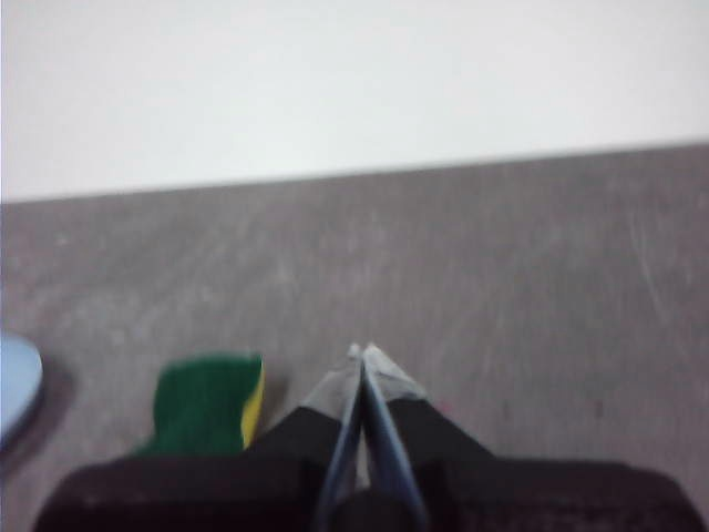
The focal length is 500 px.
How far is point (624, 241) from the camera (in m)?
0.47
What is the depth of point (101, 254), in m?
0.60
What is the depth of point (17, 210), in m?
0.84
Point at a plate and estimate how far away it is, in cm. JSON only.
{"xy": [16, 382], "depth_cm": 37.1}
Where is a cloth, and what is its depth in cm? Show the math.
Pixel: (208, 401)
Edges: (153, 403), (263, 403)
Size in the image = 263 − 153 = 110 px
Physical size ≈ 6.6 cm
Distance from the camera = focal length × physical size / size in the image = 500 × 6.6 / 110 = 30.0 cm
